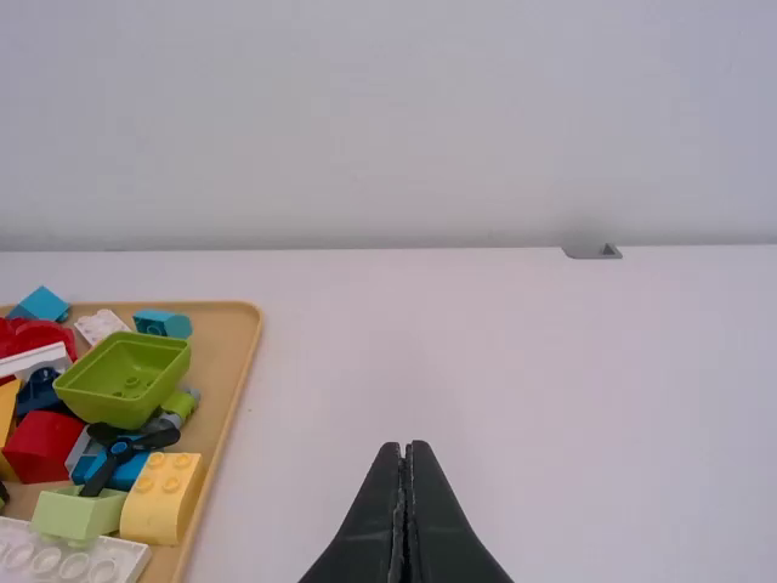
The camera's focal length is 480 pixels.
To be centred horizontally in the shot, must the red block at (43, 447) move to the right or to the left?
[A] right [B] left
[A] right
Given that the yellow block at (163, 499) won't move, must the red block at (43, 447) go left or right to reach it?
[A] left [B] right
[B] right
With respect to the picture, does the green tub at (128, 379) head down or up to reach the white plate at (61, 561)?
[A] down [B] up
[A] down
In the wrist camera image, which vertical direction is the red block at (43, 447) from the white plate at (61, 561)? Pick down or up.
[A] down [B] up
[B] up
